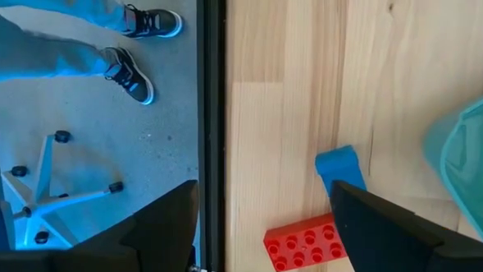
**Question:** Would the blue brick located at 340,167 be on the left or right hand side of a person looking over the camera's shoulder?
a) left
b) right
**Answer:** b

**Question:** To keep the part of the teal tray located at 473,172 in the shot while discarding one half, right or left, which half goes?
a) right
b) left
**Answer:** b

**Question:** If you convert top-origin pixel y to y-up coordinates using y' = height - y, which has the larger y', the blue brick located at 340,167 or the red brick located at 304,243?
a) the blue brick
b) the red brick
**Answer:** a

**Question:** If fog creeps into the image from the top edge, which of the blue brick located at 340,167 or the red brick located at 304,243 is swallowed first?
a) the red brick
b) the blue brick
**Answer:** b

